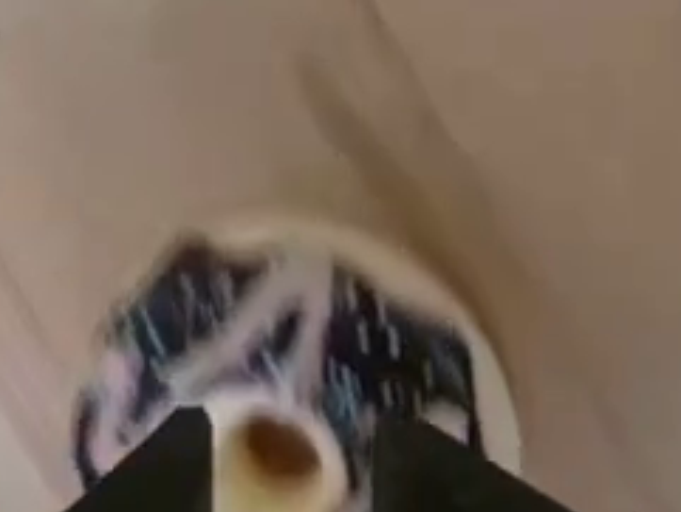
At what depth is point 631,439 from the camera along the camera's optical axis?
6.64 inches

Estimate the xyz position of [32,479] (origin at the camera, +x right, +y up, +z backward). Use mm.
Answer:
(-76, -55, -215)

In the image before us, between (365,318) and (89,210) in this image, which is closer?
(365,318)

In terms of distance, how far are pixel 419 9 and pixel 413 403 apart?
0.07 meters

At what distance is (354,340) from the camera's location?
14.3 centimetres

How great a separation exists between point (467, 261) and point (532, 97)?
3.0cm

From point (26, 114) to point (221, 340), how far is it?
0.255 feet

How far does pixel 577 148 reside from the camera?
160mm

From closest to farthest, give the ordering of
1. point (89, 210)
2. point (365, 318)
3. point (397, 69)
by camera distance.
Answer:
point (365, 318) < point (397, 69) < point (89, 210)

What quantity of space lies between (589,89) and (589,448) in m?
0.06

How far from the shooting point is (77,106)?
0.18m

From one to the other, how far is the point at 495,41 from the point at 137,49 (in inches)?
2.69

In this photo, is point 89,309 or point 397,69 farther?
point 89,309

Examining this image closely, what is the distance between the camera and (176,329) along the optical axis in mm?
147

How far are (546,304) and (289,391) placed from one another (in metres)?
0.05

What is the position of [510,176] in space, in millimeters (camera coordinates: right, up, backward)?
(29, 13, -164)

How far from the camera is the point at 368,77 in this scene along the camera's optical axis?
0.546 ft

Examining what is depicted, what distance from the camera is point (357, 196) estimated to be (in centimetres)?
17.2

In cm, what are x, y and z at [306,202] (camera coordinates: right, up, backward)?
(-0.7, 1.0, -17.4)

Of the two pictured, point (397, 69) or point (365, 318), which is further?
point (397, 69)

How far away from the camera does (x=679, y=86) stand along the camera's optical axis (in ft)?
0.50

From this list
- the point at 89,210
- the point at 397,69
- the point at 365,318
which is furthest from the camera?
the point at 89,210

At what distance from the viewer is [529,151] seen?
0.16 metres
